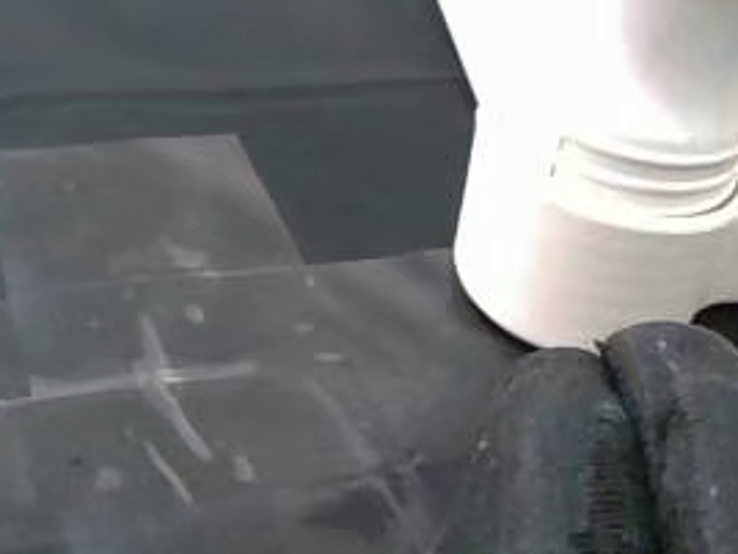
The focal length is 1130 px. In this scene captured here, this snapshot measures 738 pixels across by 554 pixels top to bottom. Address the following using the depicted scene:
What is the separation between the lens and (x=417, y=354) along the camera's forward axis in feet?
0.696

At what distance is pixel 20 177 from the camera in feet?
0.783

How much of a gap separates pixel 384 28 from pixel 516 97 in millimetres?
120

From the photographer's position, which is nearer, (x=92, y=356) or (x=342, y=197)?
(x=92, y=356)

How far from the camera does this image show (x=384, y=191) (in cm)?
25.3

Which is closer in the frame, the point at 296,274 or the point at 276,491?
the point at 276,491

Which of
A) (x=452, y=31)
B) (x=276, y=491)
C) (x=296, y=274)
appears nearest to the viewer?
(x=276, y=491)

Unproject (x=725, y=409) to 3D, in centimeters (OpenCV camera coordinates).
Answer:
(2.4, 0.9, 7.3)

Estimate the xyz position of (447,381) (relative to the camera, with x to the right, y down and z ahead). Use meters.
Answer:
(0.015, 0.019, 0.206)

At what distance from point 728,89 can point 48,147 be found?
14.4 cm

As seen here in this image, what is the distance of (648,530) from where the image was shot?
6.7cm

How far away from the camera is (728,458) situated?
68mm

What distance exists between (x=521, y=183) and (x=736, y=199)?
0.123 feet

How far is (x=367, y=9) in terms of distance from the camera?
321 mm

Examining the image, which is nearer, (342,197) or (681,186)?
(681,186)

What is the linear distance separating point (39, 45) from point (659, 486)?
243 millimetres

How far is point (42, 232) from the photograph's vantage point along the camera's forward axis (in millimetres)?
226

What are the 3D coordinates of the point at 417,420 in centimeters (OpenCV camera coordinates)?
(0.9, 2.5, 19.8)

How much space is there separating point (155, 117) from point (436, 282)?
8.1 cm

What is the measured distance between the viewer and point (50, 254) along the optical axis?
0.221 metres

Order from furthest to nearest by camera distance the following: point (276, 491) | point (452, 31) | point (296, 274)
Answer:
point (452, 31) > point (296, 274) > point (276, 491)

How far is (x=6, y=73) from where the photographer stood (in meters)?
0.270
